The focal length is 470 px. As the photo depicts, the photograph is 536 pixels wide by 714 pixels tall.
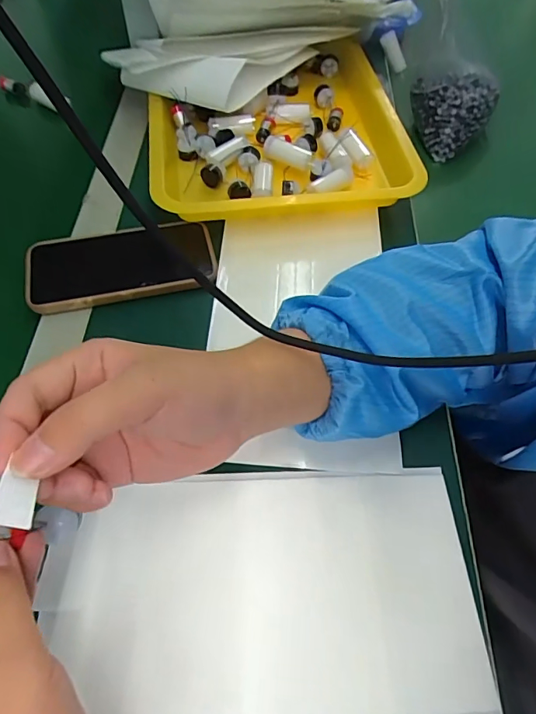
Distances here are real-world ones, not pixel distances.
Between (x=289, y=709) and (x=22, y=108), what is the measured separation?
698 millimetres

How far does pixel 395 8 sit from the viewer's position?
2.035ft

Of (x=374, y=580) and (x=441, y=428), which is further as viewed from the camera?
(x=441, y=428)

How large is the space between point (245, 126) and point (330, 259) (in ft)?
0.610

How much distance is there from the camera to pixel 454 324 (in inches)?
11.98

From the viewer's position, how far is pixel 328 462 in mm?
332

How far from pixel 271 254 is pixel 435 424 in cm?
21.8

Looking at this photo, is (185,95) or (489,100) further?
(489,100)

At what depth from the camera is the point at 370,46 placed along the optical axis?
2.124 feet

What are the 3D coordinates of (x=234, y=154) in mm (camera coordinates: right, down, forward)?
(-34, -206, 474)

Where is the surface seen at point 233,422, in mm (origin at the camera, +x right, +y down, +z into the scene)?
(-19, 36, 256)

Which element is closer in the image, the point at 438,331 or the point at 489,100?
the point at 438,331

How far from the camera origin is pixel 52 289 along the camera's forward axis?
1.297ft

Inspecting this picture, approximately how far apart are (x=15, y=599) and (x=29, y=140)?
2.165 ft

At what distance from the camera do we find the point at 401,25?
63.9cm

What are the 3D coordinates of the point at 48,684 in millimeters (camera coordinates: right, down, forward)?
(-80, 119, 169)

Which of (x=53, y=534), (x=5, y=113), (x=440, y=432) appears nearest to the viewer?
(x=53, y=534)

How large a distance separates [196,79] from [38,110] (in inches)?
9.42

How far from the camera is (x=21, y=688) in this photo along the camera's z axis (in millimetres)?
163

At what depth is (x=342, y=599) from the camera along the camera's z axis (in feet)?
0.970

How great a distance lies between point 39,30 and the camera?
887 mm

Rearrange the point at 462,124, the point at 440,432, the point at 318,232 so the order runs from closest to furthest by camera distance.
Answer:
the point at 440,432
the point at 318,232
the point at 462,124

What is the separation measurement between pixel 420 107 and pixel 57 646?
197.8 centimetres
